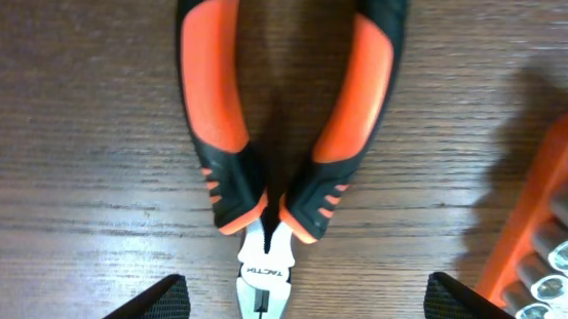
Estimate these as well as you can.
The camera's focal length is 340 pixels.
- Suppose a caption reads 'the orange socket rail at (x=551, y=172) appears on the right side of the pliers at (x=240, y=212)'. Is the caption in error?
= no
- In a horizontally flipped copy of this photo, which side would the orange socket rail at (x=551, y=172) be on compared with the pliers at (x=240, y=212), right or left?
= left
